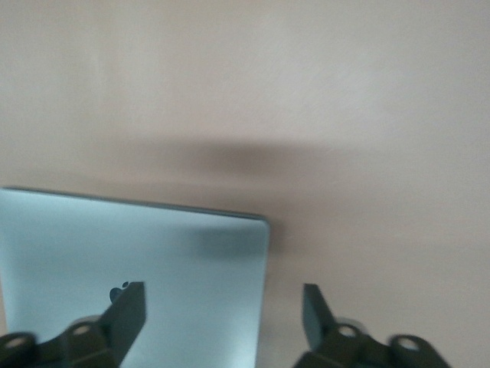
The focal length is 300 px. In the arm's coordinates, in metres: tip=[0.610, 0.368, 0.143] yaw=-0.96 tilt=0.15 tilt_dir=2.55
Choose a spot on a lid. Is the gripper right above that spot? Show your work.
Lid: at (154, 253)
Spot straight below the gripper: (253, 223)
Error right in the picture ≈ -0.106 m
Error up in the picture ≈ -0.037 m
Picture right, in the arm's axes = (cos(yaw), sin(yaw)) = (cos(-0.96), sin(-0.96)) = (0.574, -0.819)
Picture up, in the arm's axes = (-sin(yaw), cos(yaw)) = (0.819, 0.574)
Move = error right × picture right + error up × picture up = -0.106 × (0.574, -0.819) + (-0.037) × (0.819, 0.574) = (-0.091, 0.066) m
New position = tip + move = (0.610, 0.368) + (-0.091, 0.066) = (0.519, 0.434) m
Length of the move = √((-0.091)² + 0.066²) = 0.112 m
Lined up (within 0.02 m)? 0.112 ≥ 0.02, so no
